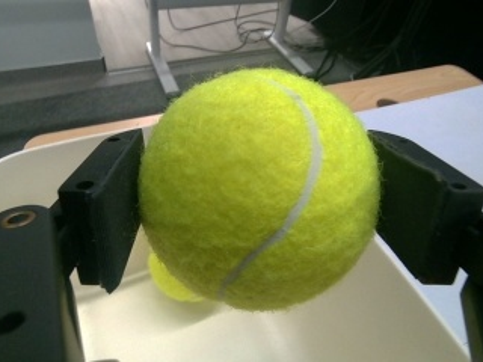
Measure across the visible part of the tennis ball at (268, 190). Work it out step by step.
Physical span ≈ 6.7 cm
Edges: (139, 190), (379, 190)
Apparent span = 379 - 139 = 240 px
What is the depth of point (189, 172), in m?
0.081
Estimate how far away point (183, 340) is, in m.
0.260
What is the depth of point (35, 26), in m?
1.388
